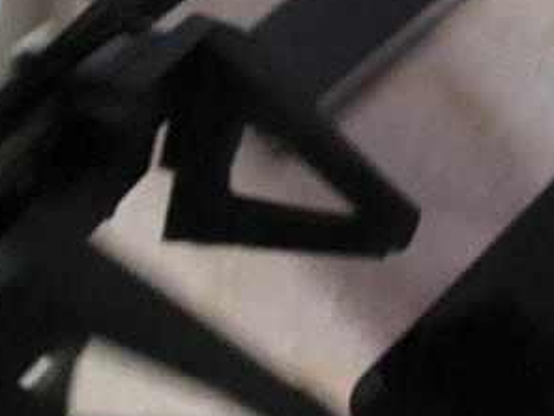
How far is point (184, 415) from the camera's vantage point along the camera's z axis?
14.04 inches

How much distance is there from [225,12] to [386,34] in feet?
0.385

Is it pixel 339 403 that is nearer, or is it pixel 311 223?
pixel 311 223

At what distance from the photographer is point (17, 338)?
0.176m

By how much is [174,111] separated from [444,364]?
11.4cm

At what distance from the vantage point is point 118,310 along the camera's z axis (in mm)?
176

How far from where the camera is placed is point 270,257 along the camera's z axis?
14.61 inches

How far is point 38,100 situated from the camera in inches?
8.70

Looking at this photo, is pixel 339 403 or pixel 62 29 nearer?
pixel 62 29

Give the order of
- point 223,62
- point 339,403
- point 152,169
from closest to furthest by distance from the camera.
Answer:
point 223,62 < point 339,403 < point 152,169

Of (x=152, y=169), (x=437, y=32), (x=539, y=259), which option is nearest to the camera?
(x=539, y=259)

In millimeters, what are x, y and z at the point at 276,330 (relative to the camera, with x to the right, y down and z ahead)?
(0, 45, 351)

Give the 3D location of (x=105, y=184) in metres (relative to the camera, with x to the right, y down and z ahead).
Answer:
(-0.042, -0.006, 0.235)

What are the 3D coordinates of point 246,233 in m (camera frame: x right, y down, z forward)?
(-0.009, 0.008, 0.294)

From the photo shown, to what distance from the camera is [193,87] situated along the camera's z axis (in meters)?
0.273

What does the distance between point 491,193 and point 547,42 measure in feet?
0.213

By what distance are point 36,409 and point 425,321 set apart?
15.2 cm

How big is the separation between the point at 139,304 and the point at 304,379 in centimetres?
16.5

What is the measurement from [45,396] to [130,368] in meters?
0.199

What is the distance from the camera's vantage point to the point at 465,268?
12.42 inches

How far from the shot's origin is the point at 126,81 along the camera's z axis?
0.775 feet

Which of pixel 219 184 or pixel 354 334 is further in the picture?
pixel 354 334

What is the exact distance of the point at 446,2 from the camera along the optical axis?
0.378 m
